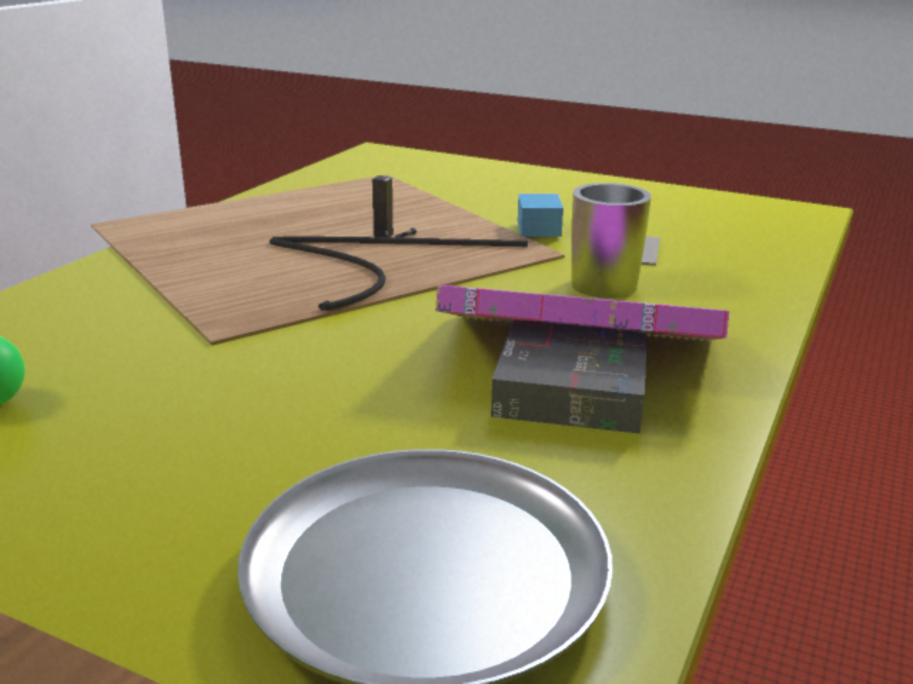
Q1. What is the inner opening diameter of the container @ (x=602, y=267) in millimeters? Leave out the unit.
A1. 47

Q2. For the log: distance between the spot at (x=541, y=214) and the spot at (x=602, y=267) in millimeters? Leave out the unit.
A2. 133

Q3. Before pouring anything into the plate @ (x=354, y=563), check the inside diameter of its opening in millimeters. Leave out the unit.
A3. 155

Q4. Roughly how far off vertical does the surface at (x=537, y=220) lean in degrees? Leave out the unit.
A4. 0

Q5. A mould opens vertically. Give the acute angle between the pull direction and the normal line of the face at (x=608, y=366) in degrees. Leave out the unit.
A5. 0

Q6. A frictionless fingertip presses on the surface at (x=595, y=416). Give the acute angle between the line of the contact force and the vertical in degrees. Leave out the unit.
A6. 90

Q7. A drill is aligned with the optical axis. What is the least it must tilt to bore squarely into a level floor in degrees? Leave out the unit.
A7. 64

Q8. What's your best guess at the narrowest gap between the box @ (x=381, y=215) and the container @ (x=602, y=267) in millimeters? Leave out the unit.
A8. 166

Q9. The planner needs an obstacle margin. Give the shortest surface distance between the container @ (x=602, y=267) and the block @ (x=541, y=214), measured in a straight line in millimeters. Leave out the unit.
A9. 79

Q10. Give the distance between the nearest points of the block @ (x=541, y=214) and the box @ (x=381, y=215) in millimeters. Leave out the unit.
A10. 109

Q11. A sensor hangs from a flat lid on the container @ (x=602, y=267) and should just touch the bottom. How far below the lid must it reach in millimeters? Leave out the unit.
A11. 67

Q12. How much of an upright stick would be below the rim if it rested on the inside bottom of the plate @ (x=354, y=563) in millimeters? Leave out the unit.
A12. 11

